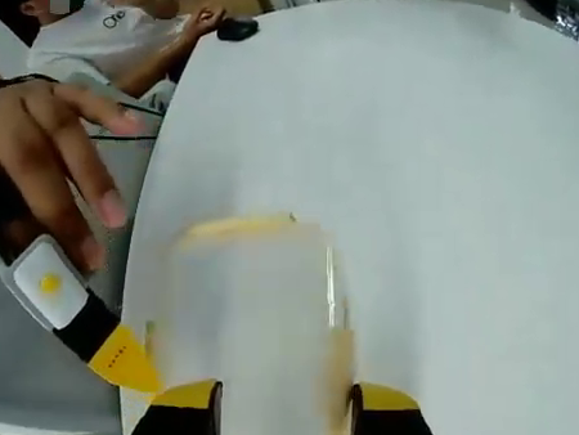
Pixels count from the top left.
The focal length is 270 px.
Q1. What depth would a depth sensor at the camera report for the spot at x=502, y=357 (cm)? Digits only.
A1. 13.7

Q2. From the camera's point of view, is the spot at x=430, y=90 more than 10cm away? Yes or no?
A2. yes

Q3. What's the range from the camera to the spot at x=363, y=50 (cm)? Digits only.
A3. 31.7

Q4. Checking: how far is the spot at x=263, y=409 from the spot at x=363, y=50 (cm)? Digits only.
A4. 42.5

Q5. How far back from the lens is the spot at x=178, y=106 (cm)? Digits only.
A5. 36.4

